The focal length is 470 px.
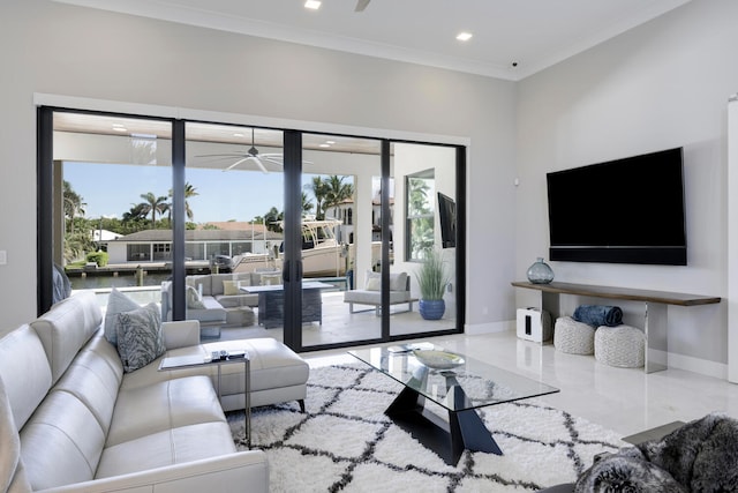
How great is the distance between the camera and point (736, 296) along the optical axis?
3963 millimetres

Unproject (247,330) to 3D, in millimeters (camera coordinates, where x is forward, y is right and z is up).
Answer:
(4961, -1289, -892)

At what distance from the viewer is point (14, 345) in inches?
68.1

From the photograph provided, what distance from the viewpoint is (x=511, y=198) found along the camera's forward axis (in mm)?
6336

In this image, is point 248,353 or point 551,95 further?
point 551,95

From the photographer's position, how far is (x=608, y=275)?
520 cm

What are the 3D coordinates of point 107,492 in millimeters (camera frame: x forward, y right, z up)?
(1278, -713, -671)

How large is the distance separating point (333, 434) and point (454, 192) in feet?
12.9

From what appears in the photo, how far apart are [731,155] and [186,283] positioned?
5.10 m

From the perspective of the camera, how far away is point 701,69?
14.1ft

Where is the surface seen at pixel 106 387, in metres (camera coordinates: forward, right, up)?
(2.38, -1.33, -0.72)

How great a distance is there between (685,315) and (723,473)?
158 inches

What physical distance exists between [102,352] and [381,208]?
11.9 feet

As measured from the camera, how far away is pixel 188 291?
15.5 ft

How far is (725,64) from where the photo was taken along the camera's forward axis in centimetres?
412

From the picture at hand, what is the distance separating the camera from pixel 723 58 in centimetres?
413

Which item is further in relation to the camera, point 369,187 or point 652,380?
point 369,187

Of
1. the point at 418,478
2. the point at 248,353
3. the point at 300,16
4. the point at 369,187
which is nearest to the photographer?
the point at 418,478

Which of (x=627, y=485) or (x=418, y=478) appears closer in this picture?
(x=627, y=485)

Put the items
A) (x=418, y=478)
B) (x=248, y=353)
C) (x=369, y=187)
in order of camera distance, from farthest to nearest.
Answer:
1. (x=369, y=187)
2. (x=248, y=353)
3. (x=418, y=478)

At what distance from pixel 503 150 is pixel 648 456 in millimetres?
5433

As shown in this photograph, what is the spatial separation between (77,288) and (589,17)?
5709 mm

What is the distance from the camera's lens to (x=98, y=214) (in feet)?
14.5
